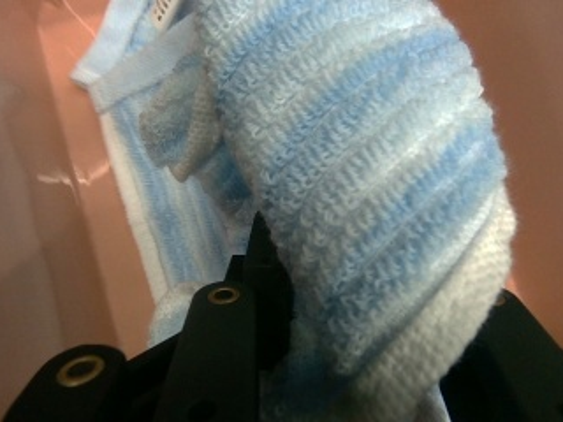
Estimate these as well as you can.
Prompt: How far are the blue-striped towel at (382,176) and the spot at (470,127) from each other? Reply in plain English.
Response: It's about 2.2 cm.

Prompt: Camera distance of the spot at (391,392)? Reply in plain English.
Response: The spot at (391,392) sits about 6.3 cm away.

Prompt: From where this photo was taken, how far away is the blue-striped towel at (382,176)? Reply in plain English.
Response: 6.8 cm, roughly.

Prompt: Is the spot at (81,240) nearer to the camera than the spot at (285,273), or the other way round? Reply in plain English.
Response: Closer: the spot at (285,273)

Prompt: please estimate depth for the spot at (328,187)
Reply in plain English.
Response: I'd say 7.0 cm.

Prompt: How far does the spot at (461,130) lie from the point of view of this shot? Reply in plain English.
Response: It's roughly 7.2 cm from the lens.

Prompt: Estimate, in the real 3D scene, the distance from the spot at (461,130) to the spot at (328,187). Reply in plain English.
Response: My estimate is 2.9 cm.

